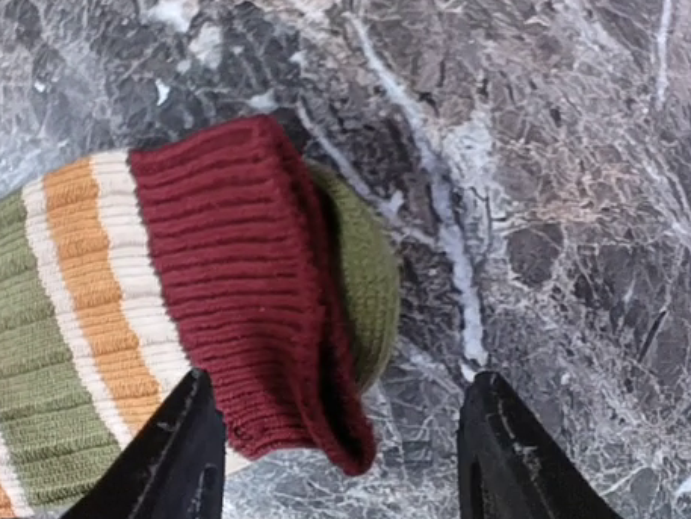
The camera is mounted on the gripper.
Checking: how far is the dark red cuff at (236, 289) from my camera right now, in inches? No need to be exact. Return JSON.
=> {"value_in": 4}
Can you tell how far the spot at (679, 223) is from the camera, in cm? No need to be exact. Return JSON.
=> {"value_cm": 13}
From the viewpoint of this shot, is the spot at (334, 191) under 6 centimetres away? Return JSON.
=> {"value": false}
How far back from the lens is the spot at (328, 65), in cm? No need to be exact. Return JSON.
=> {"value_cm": 12}
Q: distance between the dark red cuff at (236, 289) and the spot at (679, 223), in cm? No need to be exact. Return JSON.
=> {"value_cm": 12}
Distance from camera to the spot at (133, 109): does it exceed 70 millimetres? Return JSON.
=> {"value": true}
